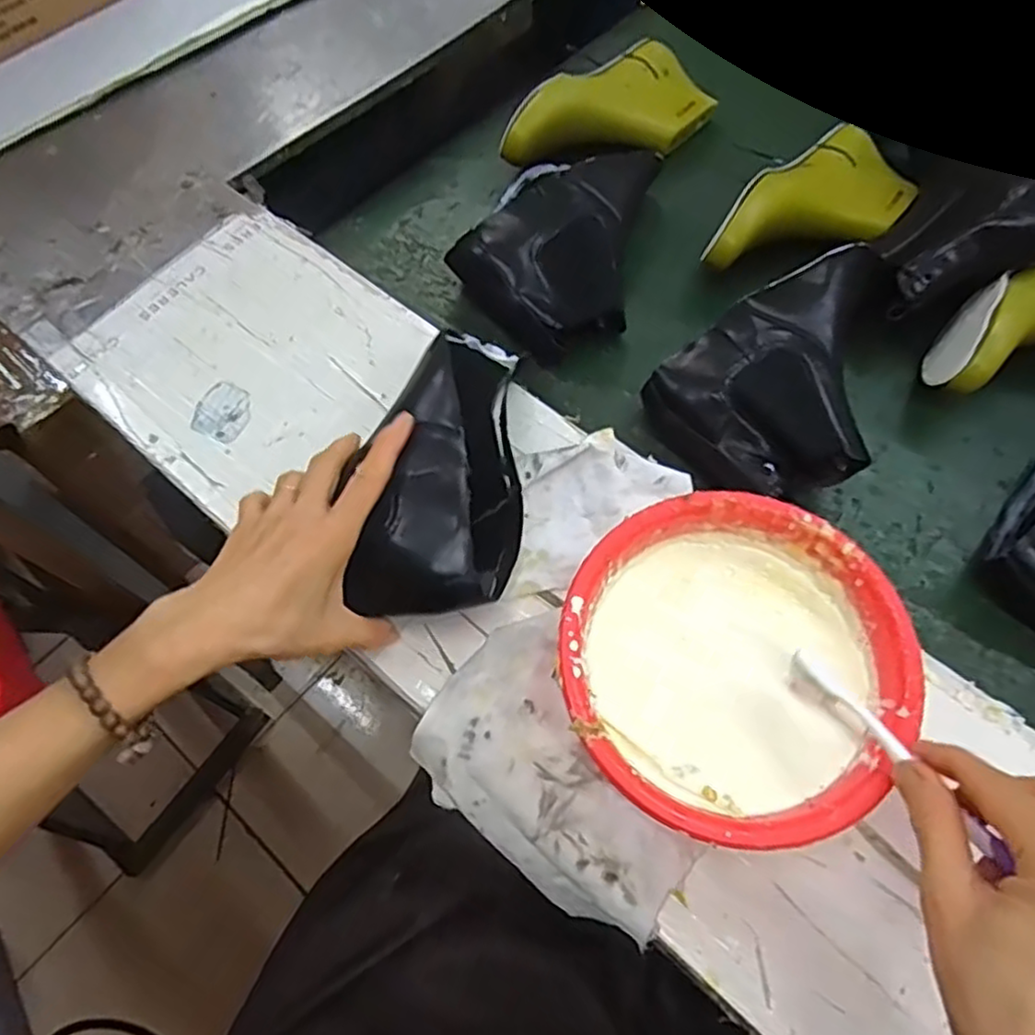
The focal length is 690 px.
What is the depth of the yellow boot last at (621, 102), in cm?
68.8
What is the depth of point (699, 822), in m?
0.373
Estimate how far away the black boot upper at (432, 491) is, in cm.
46.2
